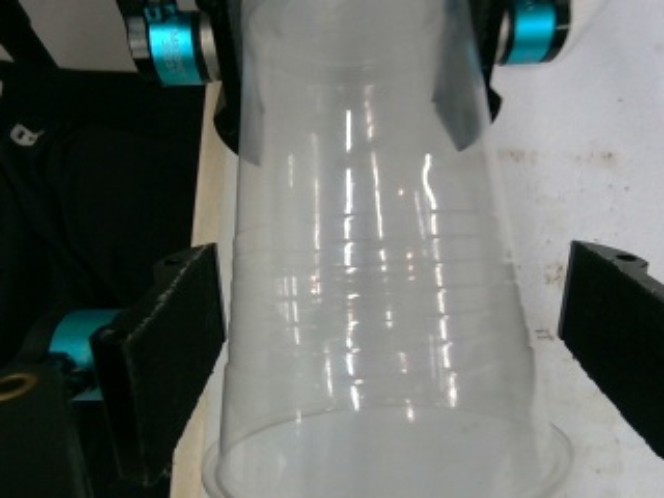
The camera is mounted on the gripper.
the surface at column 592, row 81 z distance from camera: 26 cm
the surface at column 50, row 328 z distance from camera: 8 cm
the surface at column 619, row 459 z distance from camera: 20 cm
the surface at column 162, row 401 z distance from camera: 7 cm
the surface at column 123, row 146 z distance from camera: 39 cm
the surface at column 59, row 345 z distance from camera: 7 cm
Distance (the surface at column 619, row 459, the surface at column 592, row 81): 20 cm
